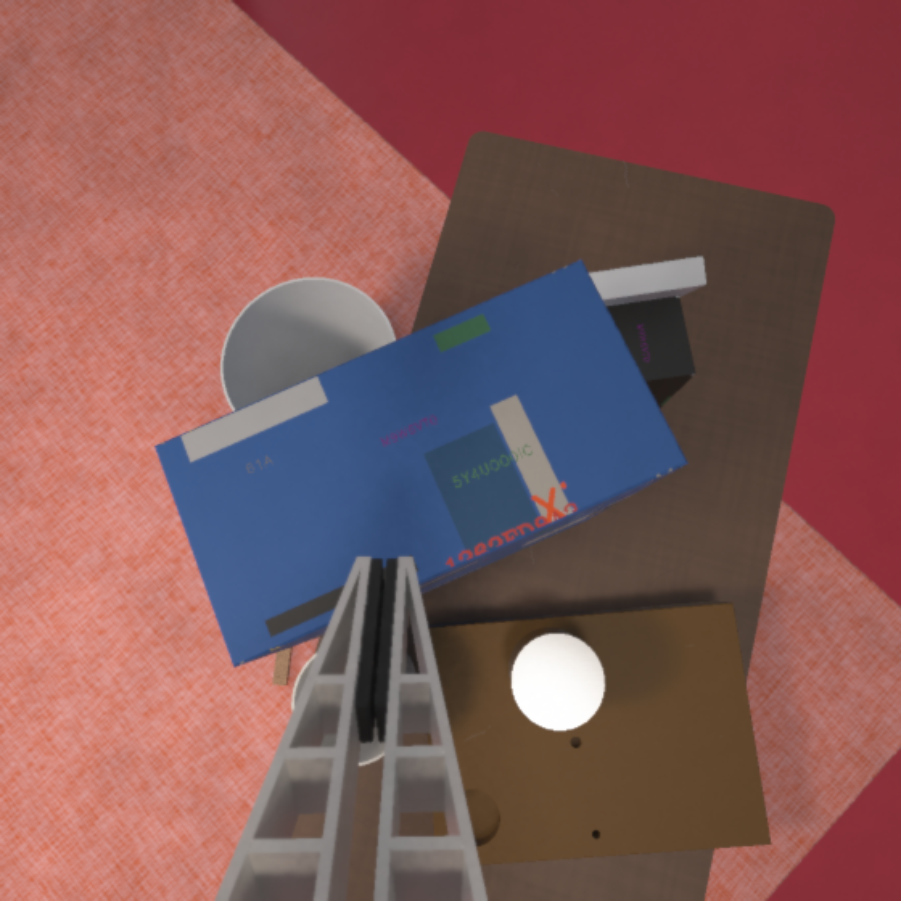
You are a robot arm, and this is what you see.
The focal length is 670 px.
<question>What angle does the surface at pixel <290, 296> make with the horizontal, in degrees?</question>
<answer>87°</answer>
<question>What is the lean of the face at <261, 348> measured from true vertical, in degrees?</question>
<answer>5°</answer>
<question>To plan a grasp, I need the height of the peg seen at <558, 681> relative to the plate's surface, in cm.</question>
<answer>4.3 cm</answer>
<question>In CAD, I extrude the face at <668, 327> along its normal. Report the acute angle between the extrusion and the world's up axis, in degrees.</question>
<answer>0°</answer>
